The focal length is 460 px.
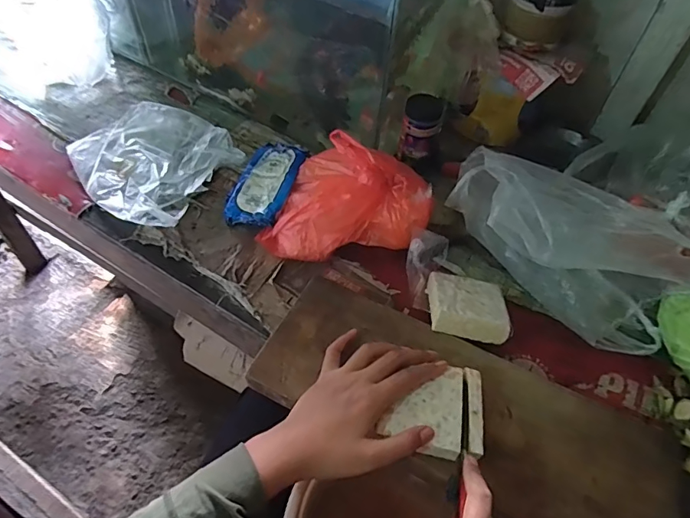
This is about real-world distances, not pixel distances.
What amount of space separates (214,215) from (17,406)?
2.937ft

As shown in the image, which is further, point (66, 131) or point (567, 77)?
point (66, 131)

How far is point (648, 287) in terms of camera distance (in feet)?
1.80

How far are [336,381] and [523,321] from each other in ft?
0.86

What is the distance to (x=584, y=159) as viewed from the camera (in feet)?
2.17

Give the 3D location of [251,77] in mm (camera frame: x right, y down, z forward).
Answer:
(-153, -298, 758)

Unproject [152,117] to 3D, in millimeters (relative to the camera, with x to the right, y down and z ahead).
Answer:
(-308, -226, 738)

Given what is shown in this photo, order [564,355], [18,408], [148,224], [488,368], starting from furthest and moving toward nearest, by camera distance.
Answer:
[18,408] → [148,224] → [564,355] → [488,368]

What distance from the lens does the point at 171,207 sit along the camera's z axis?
640 mm

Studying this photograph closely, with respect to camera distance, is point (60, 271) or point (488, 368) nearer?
point (488, 368)

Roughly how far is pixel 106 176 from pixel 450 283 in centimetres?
51.0

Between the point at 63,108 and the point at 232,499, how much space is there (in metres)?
0.71

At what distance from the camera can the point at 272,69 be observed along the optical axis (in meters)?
0.73

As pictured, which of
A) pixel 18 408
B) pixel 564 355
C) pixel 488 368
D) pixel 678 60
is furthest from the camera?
pixel 18 408

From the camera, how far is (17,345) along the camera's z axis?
1.23 m

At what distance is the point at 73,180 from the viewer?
0.68 m

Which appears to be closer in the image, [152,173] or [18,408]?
[152,173]

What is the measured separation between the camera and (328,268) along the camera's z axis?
60.3 centimetres

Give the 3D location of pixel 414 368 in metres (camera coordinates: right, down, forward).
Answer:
(0.067, 0.106, 0.441)

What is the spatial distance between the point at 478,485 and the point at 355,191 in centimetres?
34.3

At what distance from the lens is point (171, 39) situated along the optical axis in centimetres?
83.8

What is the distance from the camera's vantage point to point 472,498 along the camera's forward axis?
35.0 centimetres

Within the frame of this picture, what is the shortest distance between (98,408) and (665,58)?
53.33 inches
